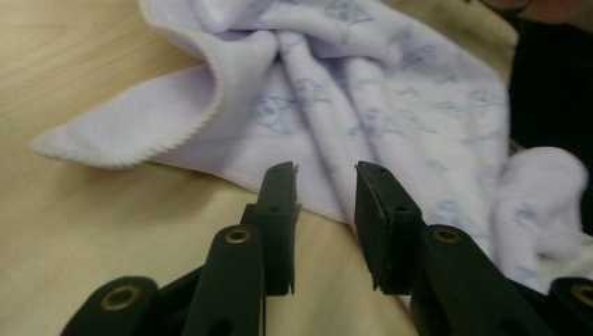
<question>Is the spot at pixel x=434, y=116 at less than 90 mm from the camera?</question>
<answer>No</answer>
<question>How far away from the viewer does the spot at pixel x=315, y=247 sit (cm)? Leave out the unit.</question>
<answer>13.8</answer>
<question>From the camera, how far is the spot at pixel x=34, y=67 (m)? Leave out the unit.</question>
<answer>0.132</answer>
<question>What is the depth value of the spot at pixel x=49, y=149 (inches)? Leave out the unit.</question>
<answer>4.4</answer>
